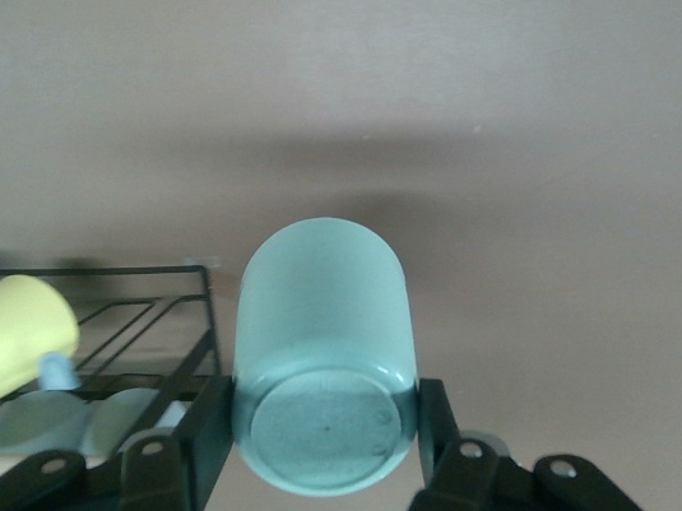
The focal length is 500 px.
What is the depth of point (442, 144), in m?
0.399
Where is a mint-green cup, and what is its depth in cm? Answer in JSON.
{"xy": [325, 374], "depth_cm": 14.0}
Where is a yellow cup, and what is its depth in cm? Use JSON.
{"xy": [19, 320], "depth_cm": 33.6}
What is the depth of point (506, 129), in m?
0.393
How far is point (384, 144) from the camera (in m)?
0.401
